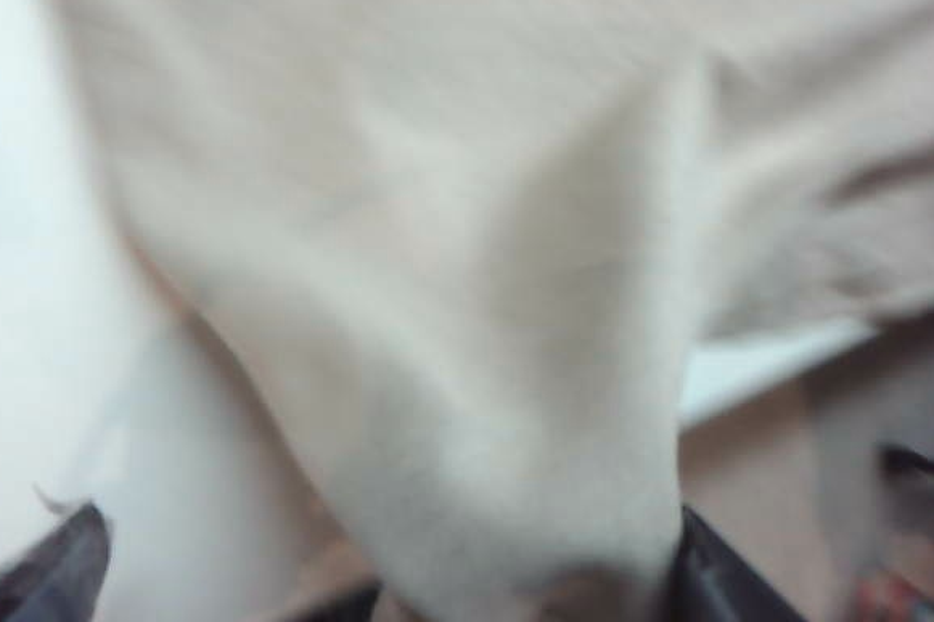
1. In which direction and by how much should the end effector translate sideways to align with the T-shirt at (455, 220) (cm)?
It comes to 0.9 cm right.
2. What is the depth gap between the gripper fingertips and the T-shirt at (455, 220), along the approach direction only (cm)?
10.5 cm along the approach axis.
